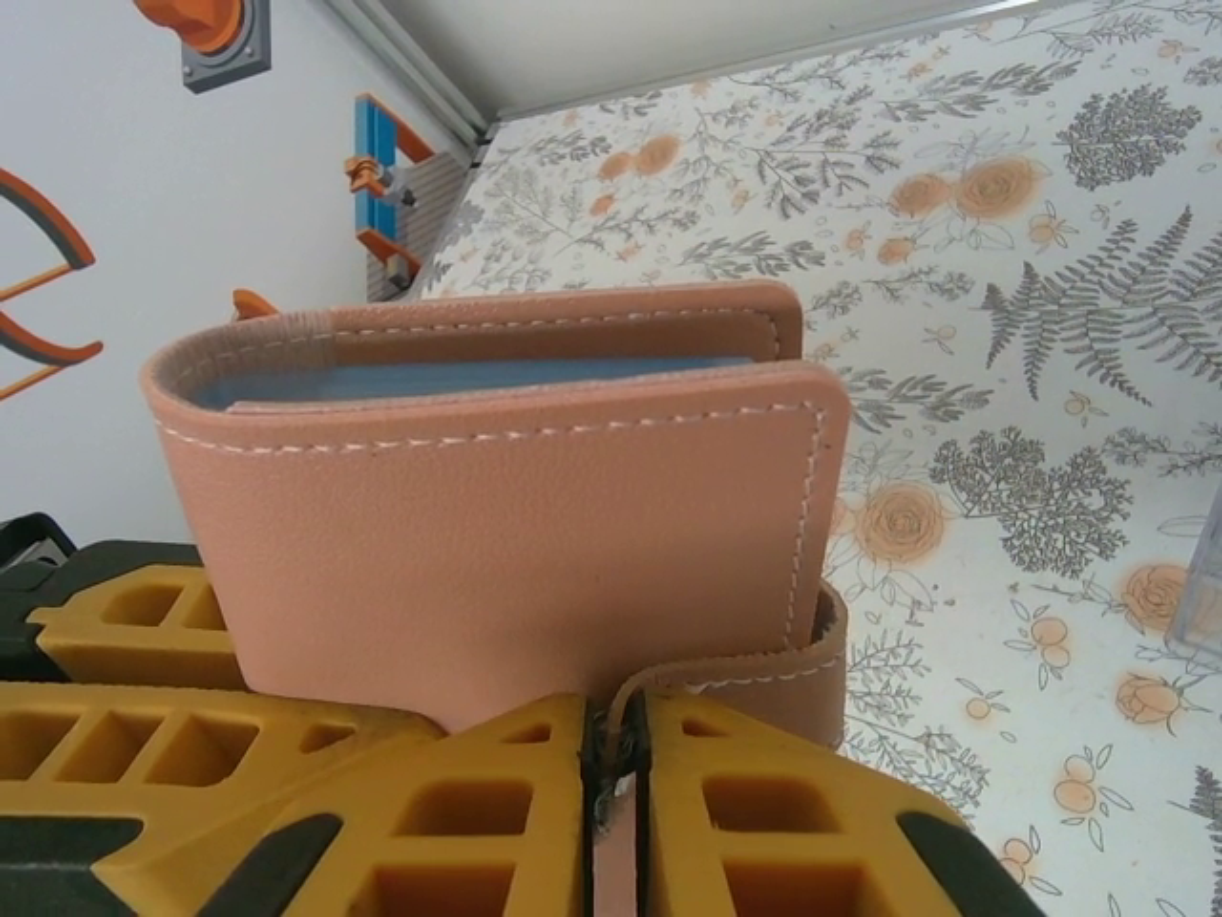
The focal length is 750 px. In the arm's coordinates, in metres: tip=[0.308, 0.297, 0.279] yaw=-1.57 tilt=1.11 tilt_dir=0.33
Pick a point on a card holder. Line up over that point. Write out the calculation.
Card holder: at (455, 554)
Where the gripper would land: (1005, 847)
Error right in the picture ~ 0.000 m
Error up in the picture ~ 0.013 m
Picture right, in the arm's axes = (cos(yaw), sin(yaw)) = (cos(-1.57), sin(-1.57)) = (0.001, -1.000)
Picture up, in the arm's axes = (-sin(yaw), cos(yaw)) = (1.000, 0.001)
Move = error right * picture right + error up * picture up = 0.000 * (0.001, -1.000) + 0.013 * (1.000, 0.001) = (0.013, 0.000) m
New position = tip + move = (0.308, 0.297) + (0.013, 0.000) = (0.321, 0.297) m
Distance to move = sqrt(0.013**2 + 0.000**2) = 0.013 m
Lined up already (within 0.02 m)? 0.013 < 0.02, so yes
